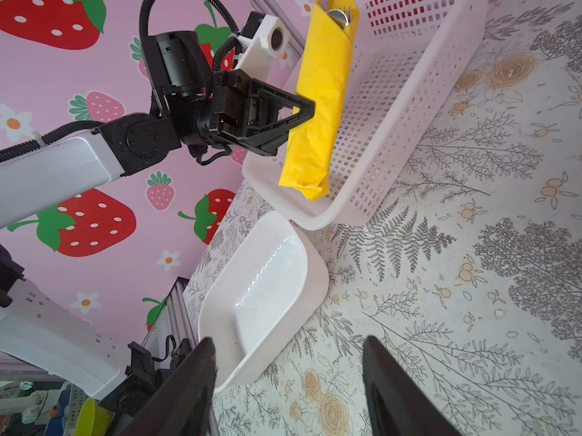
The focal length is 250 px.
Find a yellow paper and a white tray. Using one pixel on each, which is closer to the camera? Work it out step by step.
Yellow paper: pixel (327, 58), depth ≈ 24.5 cm
White tray: pixel (267, 293), depth ≈ 42.6 cm
Compare the depths: 24.5 < 42.6
Answer: yellow paper
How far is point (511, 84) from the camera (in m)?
0.269
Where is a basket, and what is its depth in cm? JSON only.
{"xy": [417, 38], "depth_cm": 38.9}
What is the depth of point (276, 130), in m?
0.270
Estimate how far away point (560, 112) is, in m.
0.229
